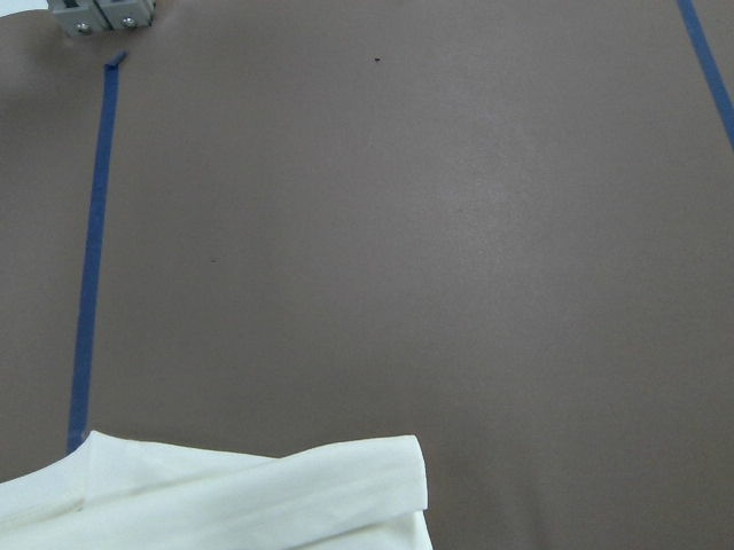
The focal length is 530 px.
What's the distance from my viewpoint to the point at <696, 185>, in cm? I'd estimate 31.7 centimeters.
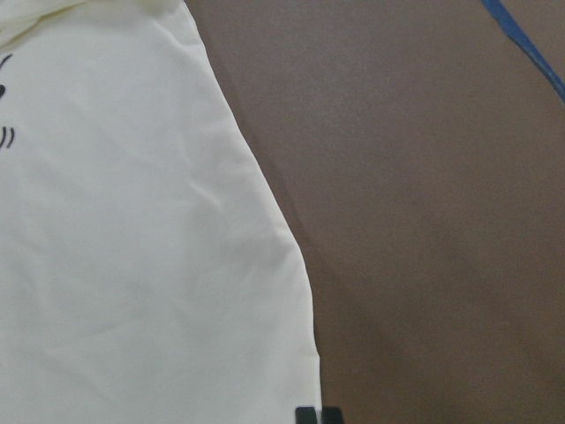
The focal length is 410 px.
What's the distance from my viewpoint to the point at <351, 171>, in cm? I'd estimate 23.5 centimeters.
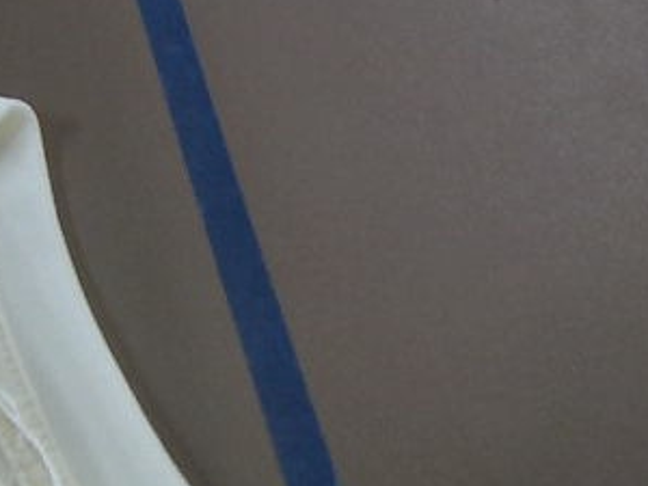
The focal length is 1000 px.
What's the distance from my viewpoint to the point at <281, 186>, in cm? I'd estimate 21.8 centimeters.
